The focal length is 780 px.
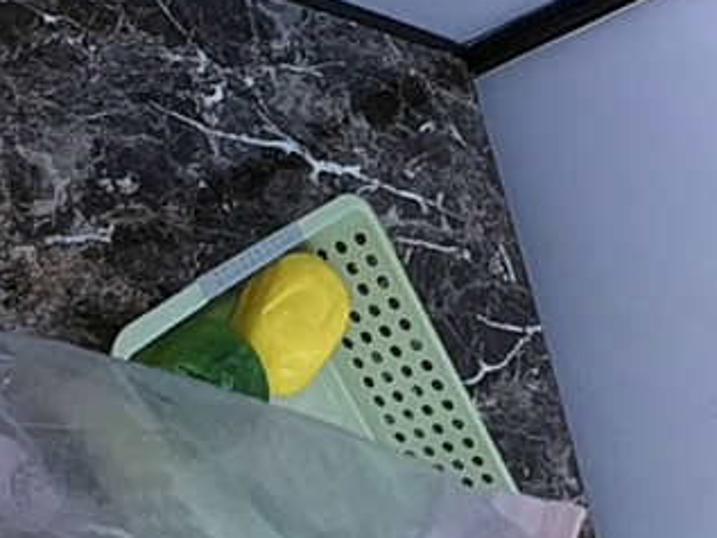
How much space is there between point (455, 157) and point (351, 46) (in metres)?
0.15

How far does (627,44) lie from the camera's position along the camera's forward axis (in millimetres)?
768

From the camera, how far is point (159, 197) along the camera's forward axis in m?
0.45

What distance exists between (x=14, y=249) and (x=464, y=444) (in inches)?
11.76

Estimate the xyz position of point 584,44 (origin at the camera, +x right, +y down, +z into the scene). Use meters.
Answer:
(0.247, -0.246, 0.802)

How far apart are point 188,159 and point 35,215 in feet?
0.40

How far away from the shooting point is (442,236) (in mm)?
669

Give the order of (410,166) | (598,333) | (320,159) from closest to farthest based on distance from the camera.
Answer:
(320,159) < (410,166) < (598,333)

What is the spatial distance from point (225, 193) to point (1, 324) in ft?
0.60

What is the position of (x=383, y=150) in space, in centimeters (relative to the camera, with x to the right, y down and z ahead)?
(2.1, -9.9, 64.2)

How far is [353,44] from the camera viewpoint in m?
0.65

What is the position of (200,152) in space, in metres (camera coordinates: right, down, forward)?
(-0.101, -0.073, 0.483)

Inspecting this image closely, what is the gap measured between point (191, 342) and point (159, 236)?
91mm

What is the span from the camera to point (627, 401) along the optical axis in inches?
30.72

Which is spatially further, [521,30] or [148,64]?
[521,30]

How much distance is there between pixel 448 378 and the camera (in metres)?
0.48

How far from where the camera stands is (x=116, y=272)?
0.41 metres

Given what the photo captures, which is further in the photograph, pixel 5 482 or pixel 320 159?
pixel 320 159

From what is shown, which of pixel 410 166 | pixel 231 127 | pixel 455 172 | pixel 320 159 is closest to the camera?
pixel 231 127

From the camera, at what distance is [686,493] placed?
28.99 inches

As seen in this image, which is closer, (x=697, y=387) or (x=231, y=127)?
(x=231, y=127)

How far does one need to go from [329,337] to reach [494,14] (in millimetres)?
493

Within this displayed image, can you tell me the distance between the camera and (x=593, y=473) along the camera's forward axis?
0.80m
